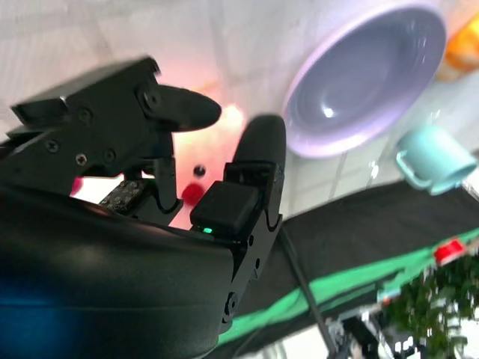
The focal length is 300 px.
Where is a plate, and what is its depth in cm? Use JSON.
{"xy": [367, 75], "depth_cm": 34.6}
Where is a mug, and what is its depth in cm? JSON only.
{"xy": [434, 158], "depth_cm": 43.8}
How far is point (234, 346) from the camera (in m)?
1.082
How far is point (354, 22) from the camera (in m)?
0.250
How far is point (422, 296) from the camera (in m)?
3.529
